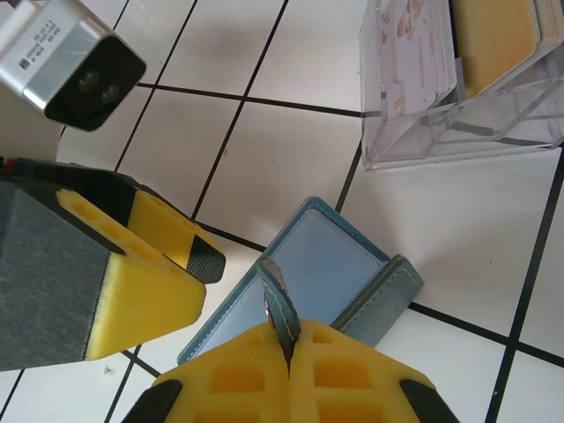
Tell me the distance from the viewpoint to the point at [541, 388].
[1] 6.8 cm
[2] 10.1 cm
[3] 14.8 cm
3
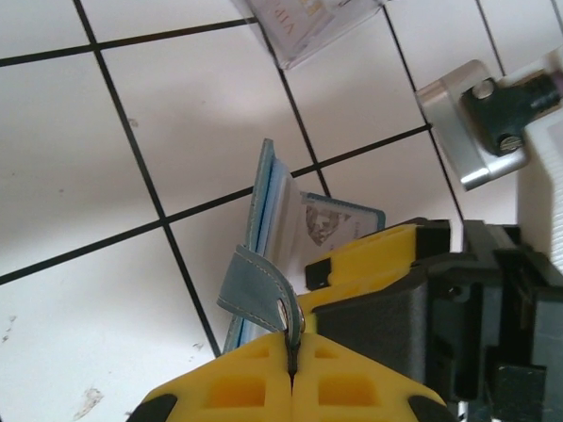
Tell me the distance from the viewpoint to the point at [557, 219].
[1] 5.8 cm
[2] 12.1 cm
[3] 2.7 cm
2
